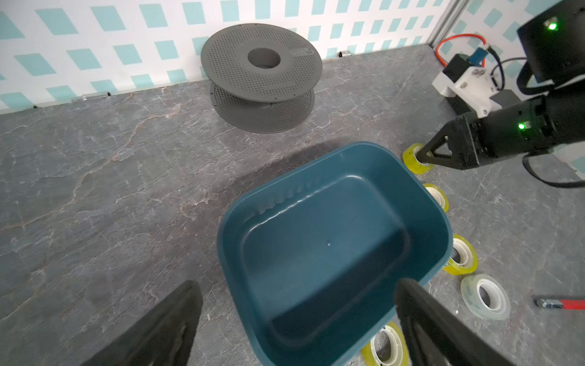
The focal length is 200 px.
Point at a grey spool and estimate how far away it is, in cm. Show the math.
Position in the image: (257, 117)
Edges: (214, 106), (310, 112)
Size in the image = √((310 - 214)² + (112 - 106)²) = 96 px
Actual size ≈ 17.3 cm
Depth = focal length × actual size / size in the image = 200 × 17.3 / 96 = 36.0 cm
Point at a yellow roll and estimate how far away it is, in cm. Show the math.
Position in the image: (466, 267)
Edges: (457, 275), (468, 241)
Size in the image = √((468 - 457)² + (275 - 241)²) = 36 px
Actual size ≈ 4.8 cm
Depth = focal length × actual size / size in the image = 200 × 4.8 / 36 = 26.7 cm
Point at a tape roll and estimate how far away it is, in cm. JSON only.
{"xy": [488, 303], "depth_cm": 26.2}
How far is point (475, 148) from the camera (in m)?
0.255
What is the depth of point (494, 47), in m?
0.520
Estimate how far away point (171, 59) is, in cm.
38.0
